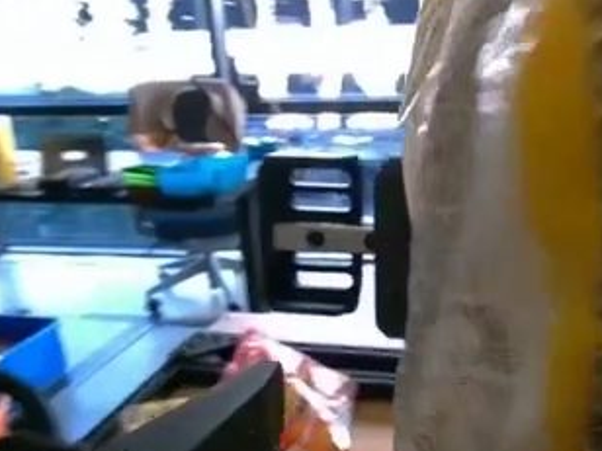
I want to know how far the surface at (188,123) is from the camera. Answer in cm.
324.1 cm.
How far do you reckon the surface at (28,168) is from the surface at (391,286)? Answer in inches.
88.2 in.
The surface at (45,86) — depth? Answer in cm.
371.6 cm.
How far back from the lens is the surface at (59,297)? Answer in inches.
129.7 in.
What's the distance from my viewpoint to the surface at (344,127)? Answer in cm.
326.8 cm.
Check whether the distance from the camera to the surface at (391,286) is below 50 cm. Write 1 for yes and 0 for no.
1
